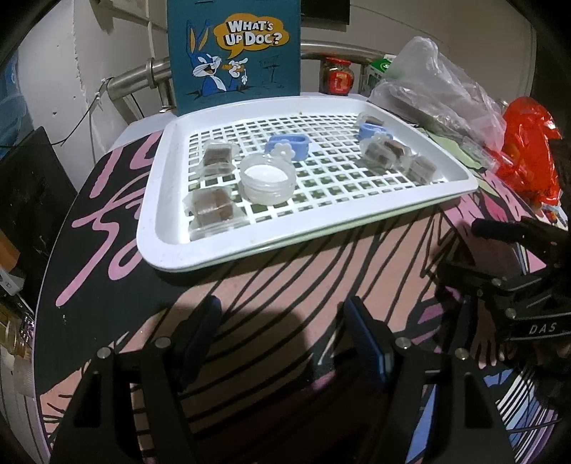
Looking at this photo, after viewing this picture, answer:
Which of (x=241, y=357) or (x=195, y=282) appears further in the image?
(x=195, y=282)

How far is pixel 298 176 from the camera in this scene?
7.30 inches

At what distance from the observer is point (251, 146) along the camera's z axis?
223 mm

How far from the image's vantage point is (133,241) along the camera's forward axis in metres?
0.15

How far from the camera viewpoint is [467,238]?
0.16 m

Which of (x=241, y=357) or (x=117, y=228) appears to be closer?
(x=241, y=357)

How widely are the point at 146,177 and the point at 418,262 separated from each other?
0.937 feet

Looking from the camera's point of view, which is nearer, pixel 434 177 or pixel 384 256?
pixel 384 256

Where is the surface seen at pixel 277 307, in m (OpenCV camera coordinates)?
(-0.003, 0.039, 0.124)

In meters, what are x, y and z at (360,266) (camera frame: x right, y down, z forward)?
(0.053, 0.017, 0.142)

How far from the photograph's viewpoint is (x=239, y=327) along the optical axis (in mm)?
116

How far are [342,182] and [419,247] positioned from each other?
85 millimetres

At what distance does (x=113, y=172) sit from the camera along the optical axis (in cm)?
22.8

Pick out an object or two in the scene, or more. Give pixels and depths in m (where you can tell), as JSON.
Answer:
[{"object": "white slotted tray", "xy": [157, 228], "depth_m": 0.118}, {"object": "red-lidded jar", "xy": [337, 77], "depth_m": 0.410}, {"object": "red bag", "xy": [528, 143]}, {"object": "round clear jar", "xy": [268, 178]}]

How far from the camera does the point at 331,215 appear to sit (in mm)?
118

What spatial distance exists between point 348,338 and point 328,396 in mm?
35

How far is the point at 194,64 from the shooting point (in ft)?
0.95

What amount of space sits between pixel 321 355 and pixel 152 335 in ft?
0.33
